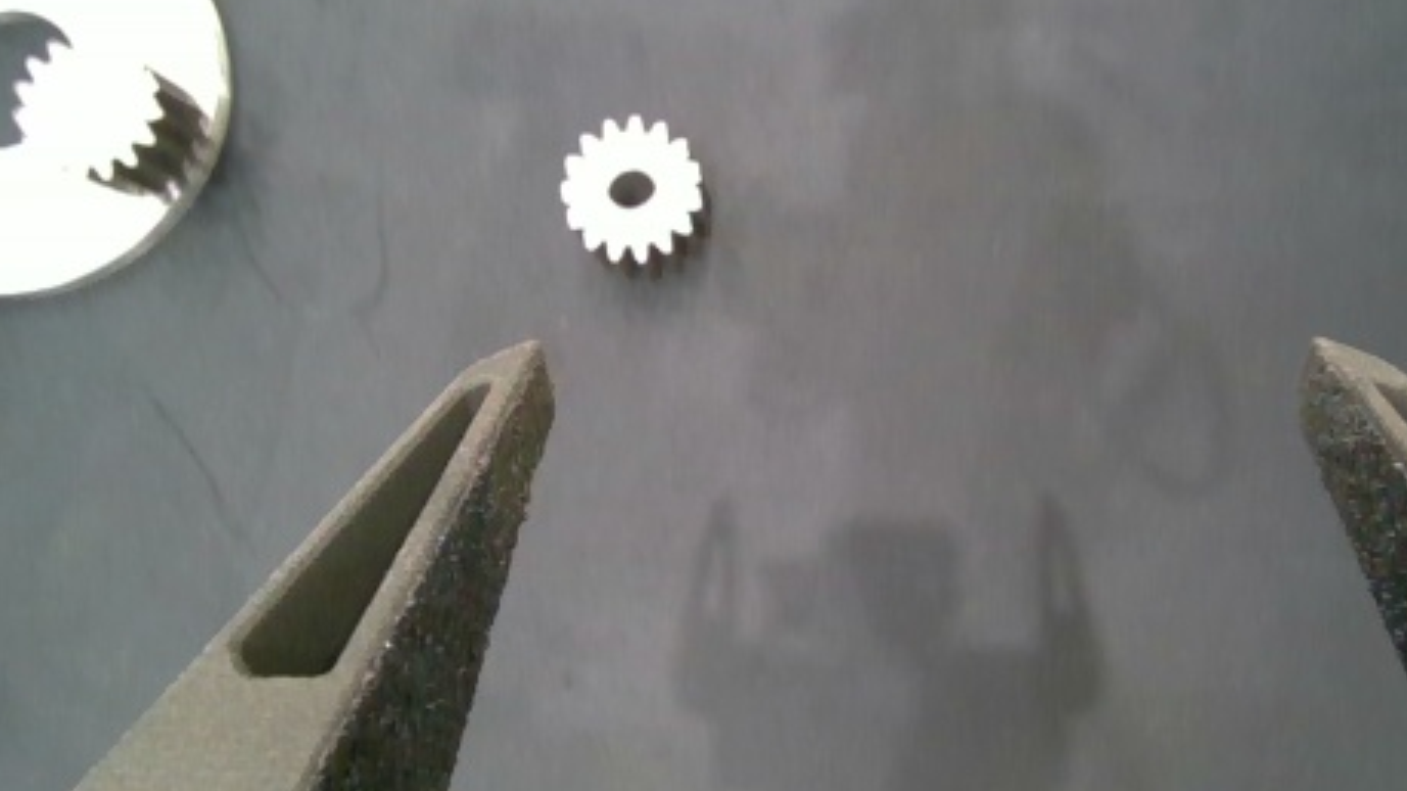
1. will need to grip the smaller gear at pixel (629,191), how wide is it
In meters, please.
0.041 m
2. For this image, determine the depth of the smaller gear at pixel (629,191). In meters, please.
0.307 m
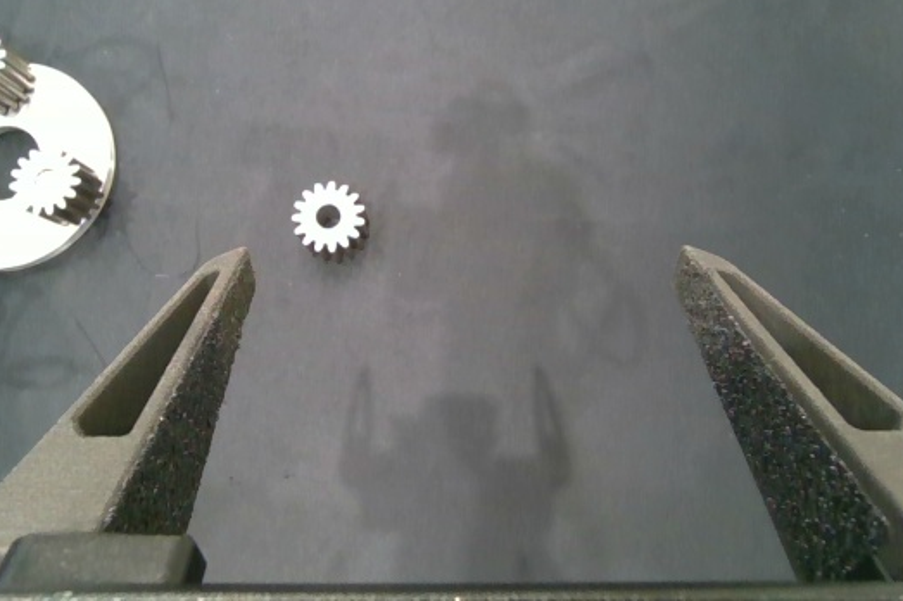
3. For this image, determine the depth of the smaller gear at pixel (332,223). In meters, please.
0.333 m
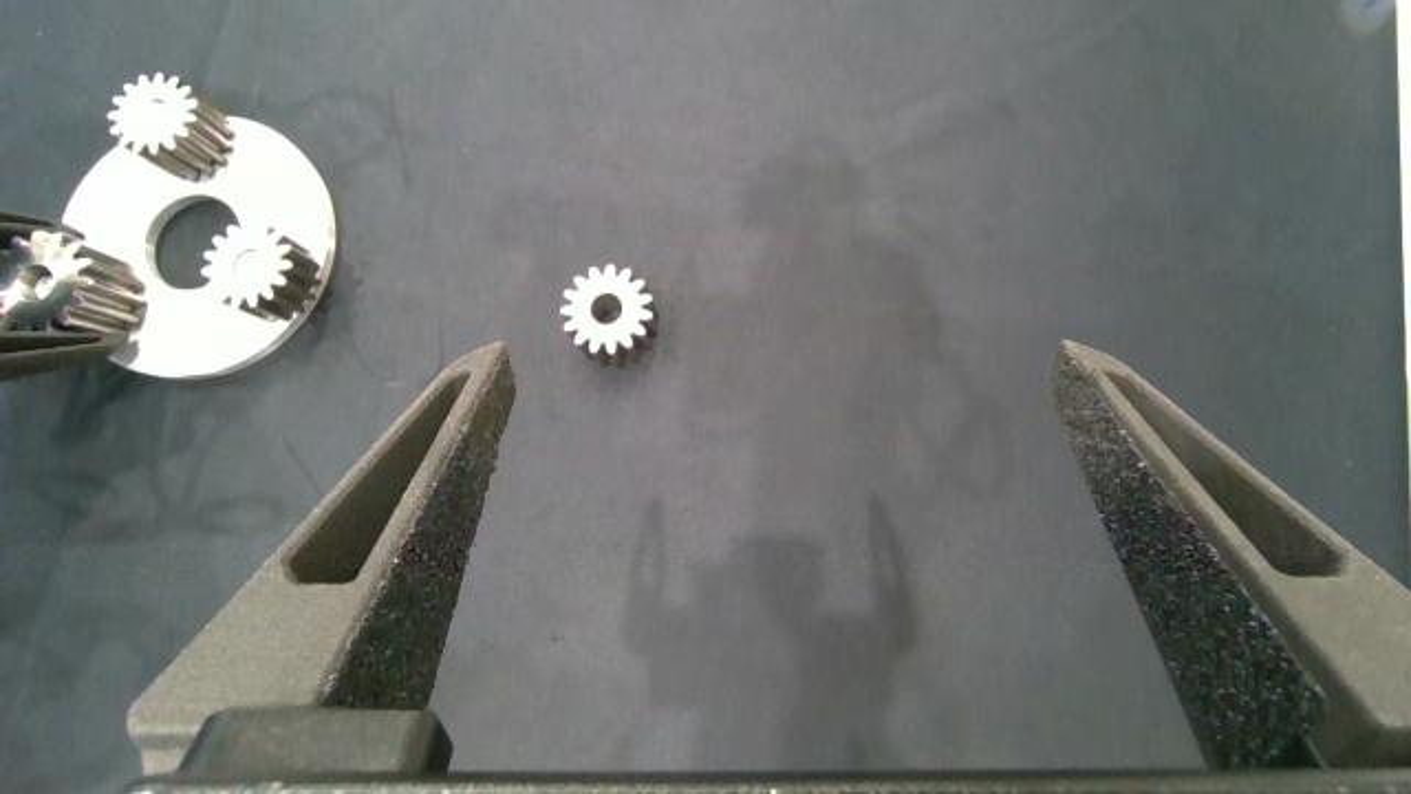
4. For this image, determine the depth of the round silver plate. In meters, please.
0.345 m
